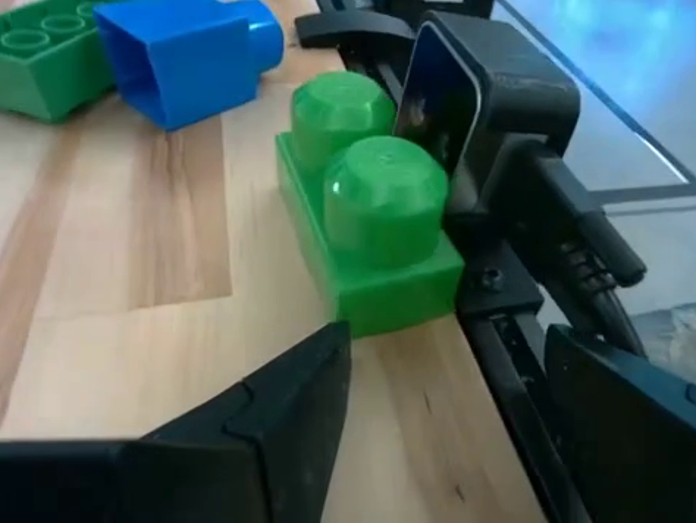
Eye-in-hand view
How far does the TCP still need to travel forward to reach the level of the blue brick @ 193,46? (Unit: cm) Just the number.
Answer: 6.8
In the gripper frame, how far must I translate up or down so I'm aligned with the blue brick @ 193,46? (Unit: cm) Just the number. Count down as positive.
Answer: -6.9
need to line the fingers up with the blue brick @ 193,46, which way, left or right?
Answer: left
